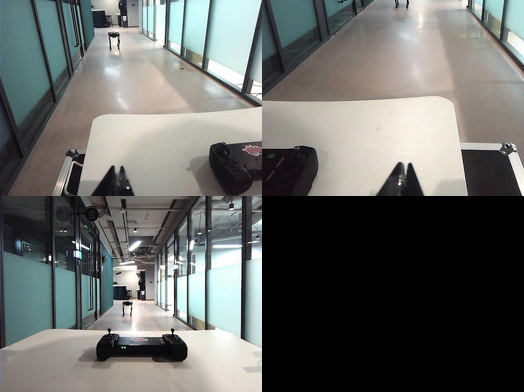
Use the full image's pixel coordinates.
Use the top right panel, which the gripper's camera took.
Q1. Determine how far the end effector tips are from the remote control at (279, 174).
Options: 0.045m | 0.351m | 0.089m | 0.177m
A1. 0.351m

